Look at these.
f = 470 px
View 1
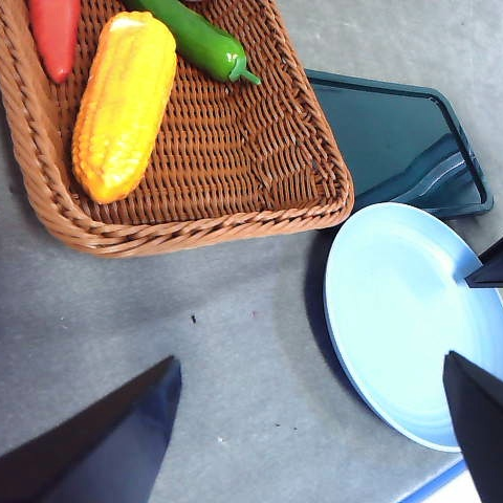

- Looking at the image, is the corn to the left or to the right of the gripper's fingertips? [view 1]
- left
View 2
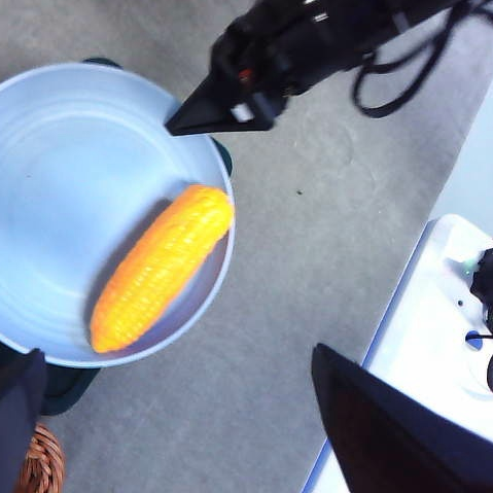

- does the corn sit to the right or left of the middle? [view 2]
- left
